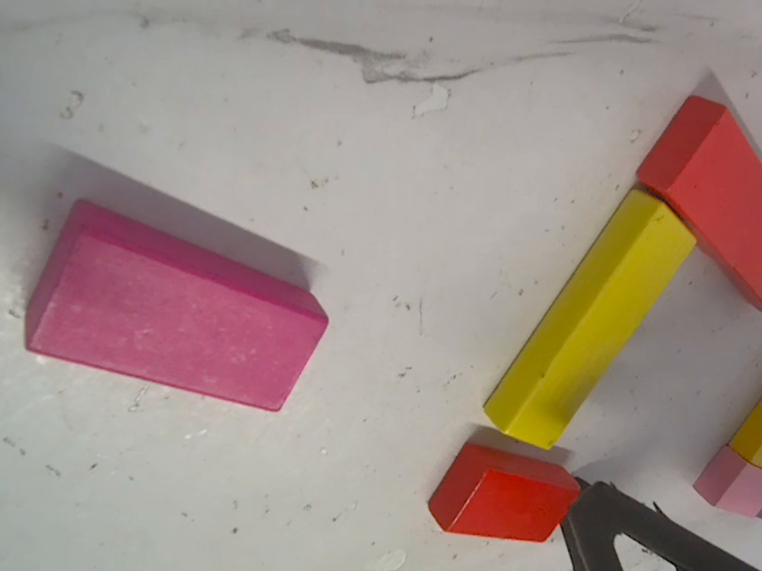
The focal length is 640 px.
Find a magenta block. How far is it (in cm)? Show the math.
Position in the image: (141, 306)
Edges: (44, 270), (300, 373)
Span in the image = sqrt((300 - 44)**2 + (373 - 270)**2) = 276 px
Real span ~ 6.0 cm
Depth = focal length * real span / span in the image = 640 * 6.0 / 276 = 13.9 cm
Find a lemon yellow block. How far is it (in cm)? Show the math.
Position in the image: (612, 290)
Edges: (511, 436), (669, 207)
Span in the image = sqrt((669 - 511)**2 + (436 - 207)**2) = 278 px
Real span ~ 8.9 cm
Depth = focal length * real span / span in the image = 640 * 8.9 / 278 = 20.5 cm
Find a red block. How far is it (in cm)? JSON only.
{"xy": [701, 168], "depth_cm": 20.4}
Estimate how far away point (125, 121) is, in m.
0.131
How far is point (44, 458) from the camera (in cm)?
15.6
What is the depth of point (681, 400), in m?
0.301
